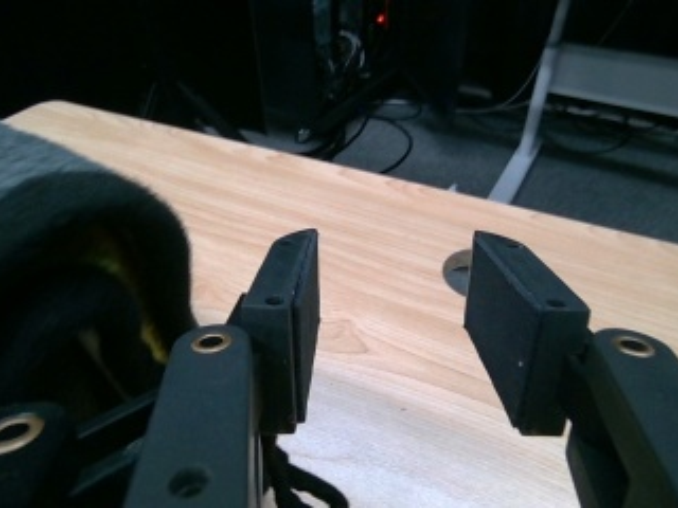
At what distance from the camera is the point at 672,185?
138.9 centimetres

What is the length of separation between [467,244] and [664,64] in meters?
1.249

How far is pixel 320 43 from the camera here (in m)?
1.564

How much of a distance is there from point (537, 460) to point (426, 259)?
149 millimetres

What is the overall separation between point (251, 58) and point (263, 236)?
1186mm

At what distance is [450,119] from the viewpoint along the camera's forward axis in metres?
1.486

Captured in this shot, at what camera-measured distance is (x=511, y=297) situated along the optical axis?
8.4 cm

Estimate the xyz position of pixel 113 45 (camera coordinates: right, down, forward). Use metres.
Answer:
(-0.636, -0.590, 1.318)

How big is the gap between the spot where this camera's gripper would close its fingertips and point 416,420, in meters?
0.153

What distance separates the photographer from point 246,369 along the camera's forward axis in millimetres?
63

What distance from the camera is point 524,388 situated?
0.079m

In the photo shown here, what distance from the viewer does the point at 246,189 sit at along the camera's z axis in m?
0.404

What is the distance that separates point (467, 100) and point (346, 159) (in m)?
0.639

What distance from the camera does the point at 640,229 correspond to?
4.097 feet

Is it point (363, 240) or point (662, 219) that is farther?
point (662, 219)

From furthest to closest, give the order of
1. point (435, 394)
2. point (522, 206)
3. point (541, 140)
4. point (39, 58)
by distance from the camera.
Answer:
point (541, 140), point (522, 206), point (39, 58), point (435, 394)

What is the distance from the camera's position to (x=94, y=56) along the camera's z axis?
4.204ft

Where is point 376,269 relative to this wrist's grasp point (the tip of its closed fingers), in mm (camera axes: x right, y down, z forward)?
(13, 5, 210)

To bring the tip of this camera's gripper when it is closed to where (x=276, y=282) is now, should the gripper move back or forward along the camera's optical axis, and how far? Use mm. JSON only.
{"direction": "back", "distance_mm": 30}

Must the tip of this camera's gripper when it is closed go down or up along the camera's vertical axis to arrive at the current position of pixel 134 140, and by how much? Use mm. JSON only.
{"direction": "up", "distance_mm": 123}

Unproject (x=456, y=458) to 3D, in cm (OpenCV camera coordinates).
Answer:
(5.8, 10.0, 22.3)

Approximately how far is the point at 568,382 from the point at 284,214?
1.040ft

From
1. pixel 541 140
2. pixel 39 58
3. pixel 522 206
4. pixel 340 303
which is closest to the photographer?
pixel 340 303

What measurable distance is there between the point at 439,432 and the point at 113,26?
145.8cm

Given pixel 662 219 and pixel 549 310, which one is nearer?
pixel 549 310

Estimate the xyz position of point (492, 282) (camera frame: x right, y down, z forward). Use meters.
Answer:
(0.032, 0.006, 0.093)

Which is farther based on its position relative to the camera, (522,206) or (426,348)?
(522,206)
